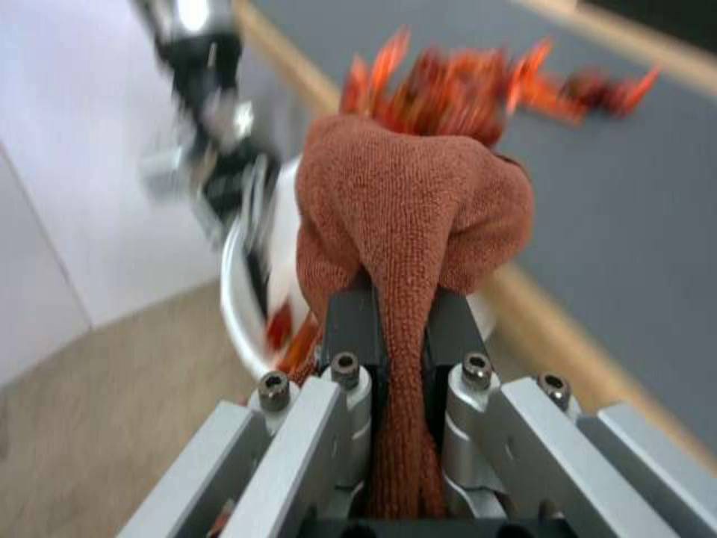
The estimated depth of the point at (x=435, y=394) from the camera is 94mm.
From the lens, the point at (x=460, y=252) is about 138mm away.
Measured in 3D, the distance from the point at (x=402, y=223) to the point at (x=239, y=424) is 64mm.
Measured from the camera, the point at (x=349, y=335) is 99mm away.
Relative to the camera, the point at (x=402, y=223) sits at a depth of 112mm.
